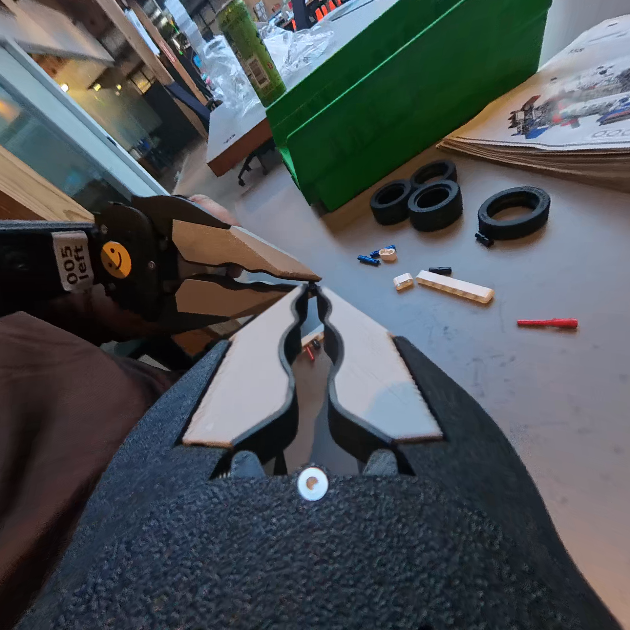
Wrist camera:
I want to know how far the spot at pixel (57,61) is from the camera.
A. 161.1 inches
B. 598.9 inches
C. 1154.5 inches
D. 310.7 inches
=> A. 161.1 inches
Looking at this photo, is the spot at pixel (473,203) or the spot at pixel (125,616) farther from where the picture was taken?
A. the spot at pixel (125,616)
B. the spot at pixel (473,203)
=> B. the spot at pixel (473,203)
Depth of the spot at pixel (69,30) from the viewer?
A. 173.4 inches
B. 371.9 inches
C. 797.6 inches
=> A. 173.4 inches
